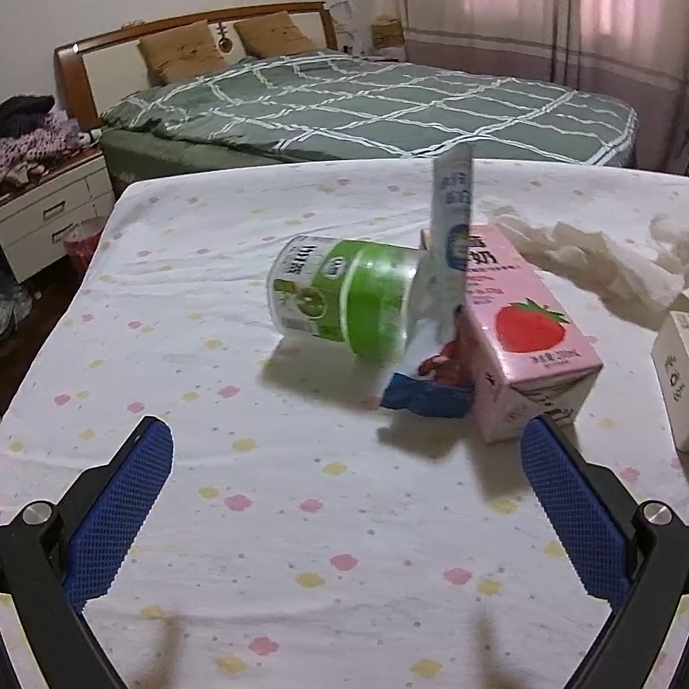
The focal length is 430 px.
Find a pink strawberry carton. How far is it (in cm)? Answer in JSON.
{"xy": [533, 363], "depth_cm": 15.7}
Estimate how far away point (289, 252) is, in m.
0.21
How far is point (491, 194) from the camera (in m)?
0.34
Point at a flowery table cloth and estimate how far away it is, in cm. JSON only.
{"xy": [343, 574], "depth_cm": 13.5}
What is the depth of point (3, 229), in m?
1.35
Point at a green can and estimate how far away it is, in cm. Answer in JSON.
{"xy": [335, 290], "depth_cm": 19.7}
